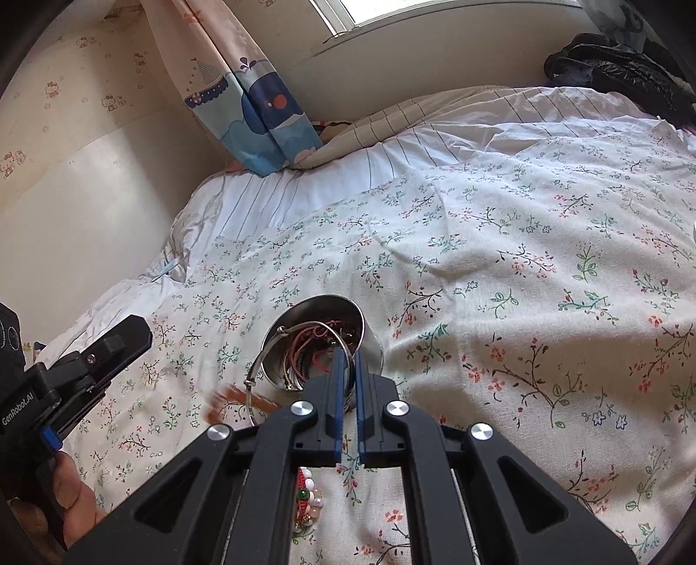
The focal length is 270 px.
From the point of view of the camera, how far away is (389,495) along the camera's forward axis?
0.13 meters

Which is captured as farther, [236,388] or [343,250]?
[343,250]

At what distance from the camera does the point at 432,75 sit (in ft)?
2.21

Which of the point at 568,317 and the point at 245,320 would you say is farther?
the point at 245,320

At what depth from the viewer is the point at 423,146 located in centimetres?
54.3

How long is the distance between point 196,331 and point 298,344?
0.24 m

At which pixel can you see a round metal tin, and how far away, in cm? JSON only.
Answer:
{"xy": [376, 343], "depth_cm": 22.2}

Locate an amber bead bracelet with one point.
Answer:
(240,395)

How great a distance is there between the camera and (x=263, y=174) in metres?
0.82

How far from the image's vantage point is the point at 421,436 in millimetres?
66

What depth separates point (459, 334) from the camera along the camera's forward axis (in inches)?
6.63

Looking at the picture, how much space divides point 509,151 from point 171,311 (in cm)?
72.0

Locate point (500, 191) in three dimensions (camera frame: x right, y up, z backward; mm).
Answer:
(185, 123, -275)

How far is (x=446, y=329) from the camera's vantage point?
18.0 cm

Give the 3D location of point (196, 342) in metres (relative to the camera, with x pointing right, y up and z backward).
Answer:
(-0.240, -0.079, -0.369)

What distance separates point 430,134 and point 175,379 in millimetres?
727

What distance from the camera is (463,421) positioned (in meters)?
0.15

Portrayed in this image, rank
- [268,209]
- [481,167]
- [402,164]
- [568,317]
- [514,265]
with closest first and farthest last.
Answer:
[568,317] → [514,265] → [481,167] → [402,164] → [268,209]

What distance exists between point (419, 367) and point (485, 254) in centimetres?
11.1
